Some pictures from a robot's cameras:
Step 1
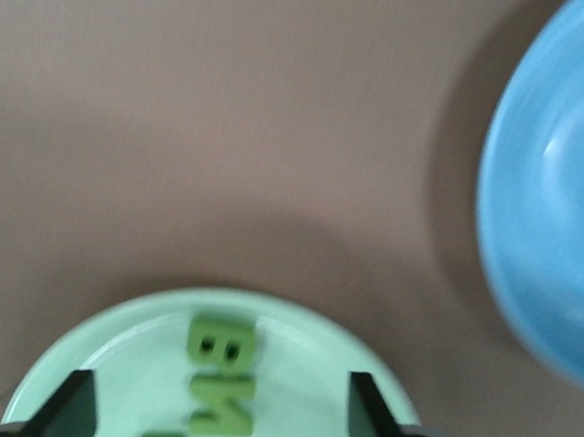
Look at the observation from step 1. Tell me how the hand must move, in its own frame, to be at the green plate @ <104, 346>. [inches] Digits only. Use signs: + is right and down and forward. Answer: (-2.3, +0.0, +2.0)
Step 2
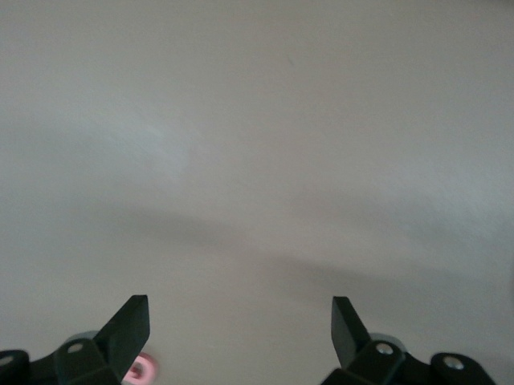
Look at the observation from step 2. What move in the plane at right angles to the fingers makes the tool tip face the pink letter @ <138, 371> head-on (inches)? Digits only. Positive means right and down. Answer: (-4.7, +5.5)
